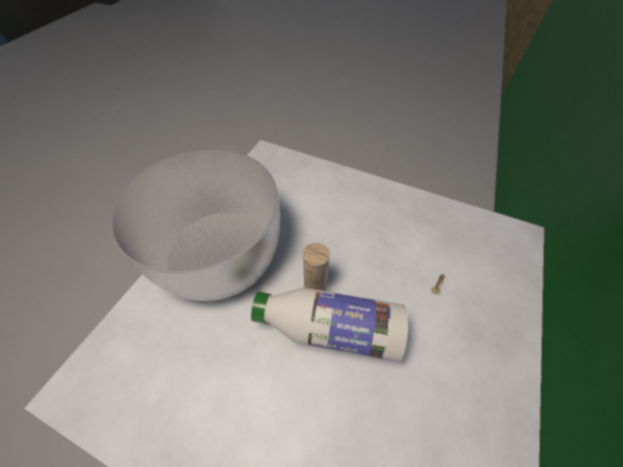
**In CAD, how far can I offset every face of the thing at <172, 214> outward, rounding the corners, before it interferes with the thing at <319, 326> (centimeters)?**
approximately 1.2 centimeters

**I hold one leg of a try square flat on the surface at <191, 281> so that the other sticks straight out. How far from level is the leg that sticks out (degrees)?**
approximately 1 deg

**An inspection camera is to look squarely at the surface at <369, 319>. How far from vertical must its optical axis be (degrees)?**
approximately 6 deg

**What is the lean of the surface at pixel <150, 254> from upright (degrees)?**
approximately 16 deg

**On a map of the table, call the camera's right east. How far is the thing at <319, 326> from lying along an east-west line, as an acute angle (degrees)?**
approximately 10 deg

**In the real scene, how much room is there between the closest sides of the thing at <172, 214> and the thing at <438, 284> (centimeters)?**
approximately 17.8 centimeters

